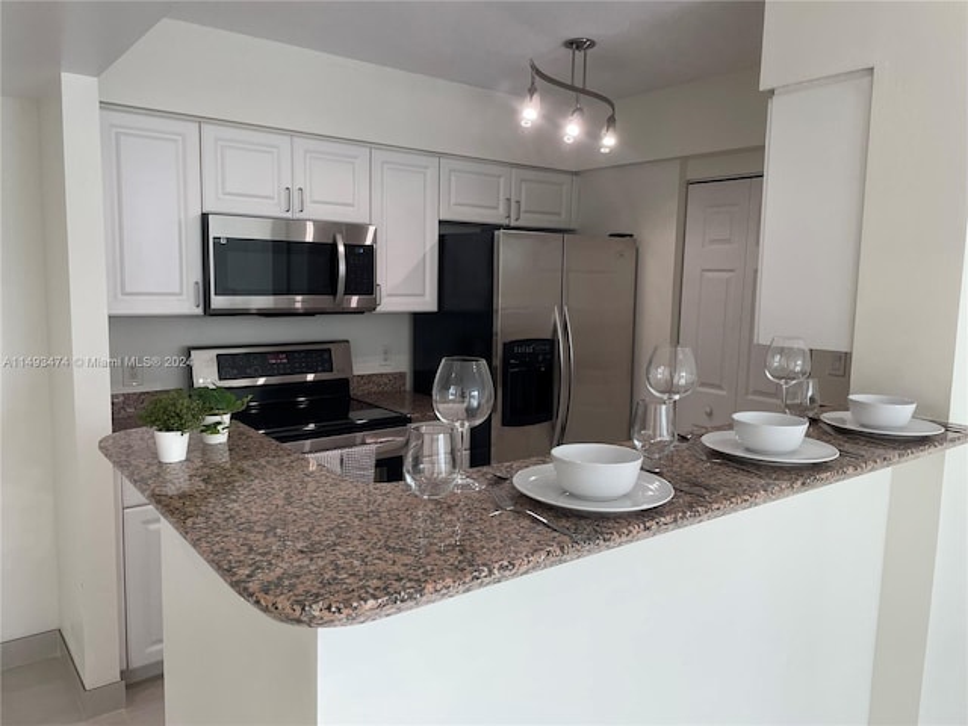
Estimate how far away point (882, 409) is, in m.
1.692
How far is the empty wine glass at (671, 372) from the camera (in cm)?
158.4
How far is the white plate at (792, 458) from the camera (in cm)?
147.8
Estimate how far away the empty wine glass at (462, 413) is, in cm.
128.6
